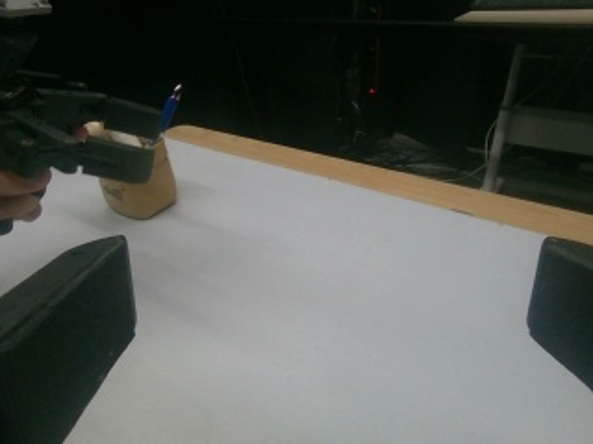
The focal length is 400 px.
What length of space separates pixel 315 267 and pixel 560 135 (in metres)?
1.54

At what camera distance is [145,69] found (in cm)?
117.9

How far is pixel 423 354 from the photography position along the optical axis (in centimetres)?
27.5

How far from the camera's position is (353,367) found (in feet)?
0.88

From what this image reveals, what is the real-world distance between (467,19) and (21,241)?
3.939 feet

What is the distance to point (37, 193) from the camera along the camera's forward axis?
0.951ft

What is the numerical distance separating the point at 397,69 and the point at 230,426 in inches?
80.11

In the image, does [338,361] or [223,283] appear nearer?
[338,361]

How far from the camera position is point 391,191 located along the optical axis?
1.664 ft

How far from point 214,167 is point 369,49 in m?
1.75

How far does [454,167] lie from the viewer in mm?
1920

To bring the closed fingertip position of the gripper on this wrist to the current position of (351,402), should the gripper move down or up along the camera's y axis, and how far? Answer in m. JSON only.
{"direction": "down", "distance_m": 0.104}

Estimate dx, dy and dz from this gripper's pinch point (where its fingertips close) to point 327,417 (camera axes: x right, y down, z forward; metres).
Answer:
(0.012, 0.110, 0.126)

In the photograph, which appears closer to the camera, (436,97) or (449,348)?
(449,348)

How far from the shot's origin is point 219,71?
1.44 metres

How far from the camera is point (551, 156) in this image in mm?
1892

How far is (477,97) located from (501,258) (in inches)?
60.12

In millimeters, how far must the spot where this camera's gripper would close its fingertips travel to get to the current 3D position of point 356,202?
346

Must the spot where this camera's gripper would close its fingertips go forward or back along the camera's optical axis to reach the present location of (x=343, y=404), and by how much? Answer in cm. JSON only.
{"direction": "forward", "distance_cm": 13.3}

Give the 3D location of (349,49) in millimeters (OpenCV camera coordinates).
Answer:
(250, -828, 1926)

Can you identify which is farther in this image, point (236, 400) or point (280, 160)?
point (280, 160)

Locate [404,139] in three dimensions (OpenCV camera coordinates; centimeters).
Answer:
(56.7, -43.4, 213.0)

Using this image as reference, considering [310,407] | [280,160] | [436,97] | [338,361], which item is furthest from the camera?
[436,97]

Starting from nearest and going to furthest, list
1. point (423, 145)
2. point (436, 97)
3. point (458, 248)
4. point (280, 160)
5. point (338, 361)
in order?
point (338, 361), point (458, 248), point (280, 160), point (436, 97), point (423, 145)

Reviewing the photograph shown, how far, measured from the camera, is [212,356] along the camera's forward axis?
28.0cm

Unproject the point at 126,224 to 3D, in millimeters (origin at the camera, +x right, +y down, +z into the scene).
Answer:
(-185, 3, 433)

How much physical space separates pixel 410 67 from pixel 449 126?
0.35m
